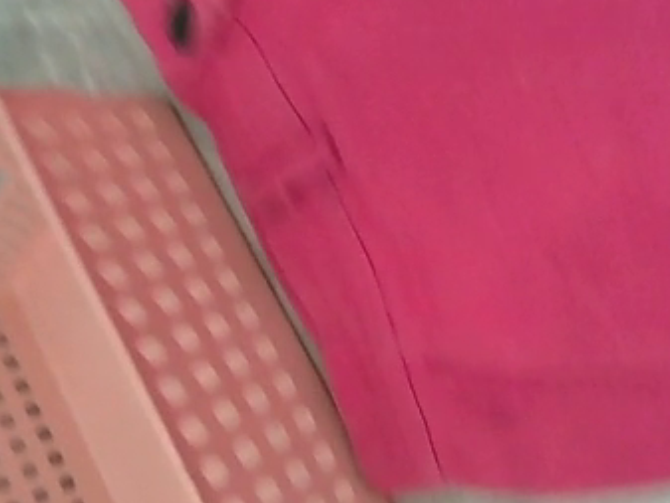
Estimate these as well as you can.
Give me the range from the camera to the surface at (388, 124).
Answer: approximately 0.250 meters
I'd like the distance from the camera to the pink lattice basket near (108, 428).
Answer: approximately 0.412 meters
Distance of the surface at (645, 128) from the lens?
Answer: approximately 0.204 meters
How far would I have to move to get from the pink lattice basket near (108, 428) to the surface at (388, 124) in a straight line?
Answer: approximately 0.253 meters
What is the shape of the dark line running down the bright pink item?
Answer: It is a thin, gently curved line.
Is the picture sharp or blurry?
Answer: The picture is rather blurry, with soft edges and little fine detail.
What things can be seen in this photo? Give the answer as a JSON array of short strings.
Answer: ["bright pink cloth item", "plastic basket with holes", "grey surface"]
